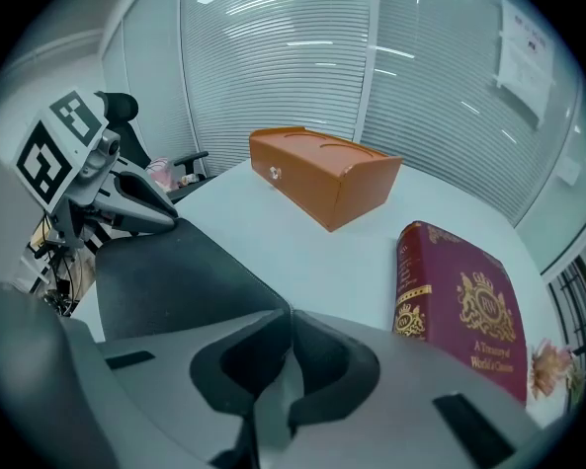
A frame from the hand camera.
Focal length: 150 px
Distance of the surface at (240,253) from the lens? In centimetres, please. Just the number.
15.3
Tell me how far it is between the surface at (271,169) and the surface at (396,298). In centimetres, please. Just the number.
22.7
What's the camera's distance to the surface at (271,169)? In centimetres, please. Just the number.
21.5
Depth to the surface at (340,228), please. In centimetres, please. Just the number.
18.4
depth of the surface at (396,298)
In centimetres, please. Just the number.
11.4
